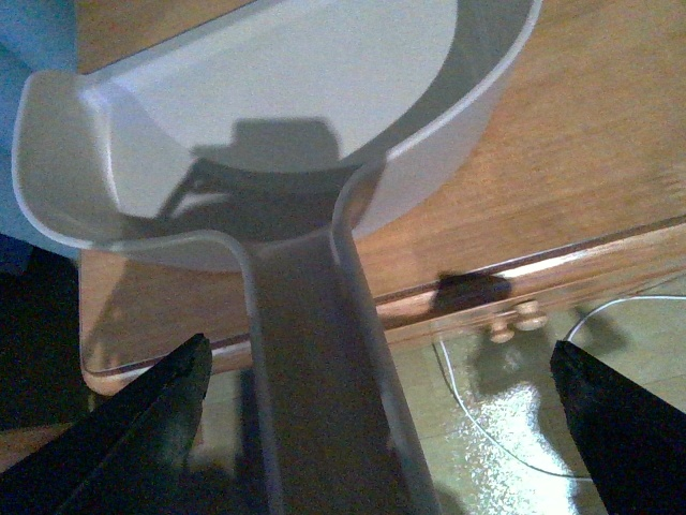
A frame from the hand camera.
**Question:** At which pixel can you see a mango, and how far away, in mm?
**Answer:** I can't answer that: there isn't a mango in the photo.

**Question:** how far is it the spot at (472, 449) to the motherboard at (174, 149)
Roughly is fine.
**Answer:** I can't tell, because I don't see any motherboard.

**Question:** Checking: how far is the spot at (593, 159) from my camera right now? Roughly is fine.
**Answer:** Close to 170 millimeters.

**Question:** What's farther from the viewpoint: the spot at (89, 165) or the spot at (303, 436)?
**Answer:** My answer is the spot at (89, 165).

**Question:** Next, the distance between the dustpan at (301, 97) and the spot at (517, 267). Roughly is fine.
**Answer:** I get 126 millimeters.

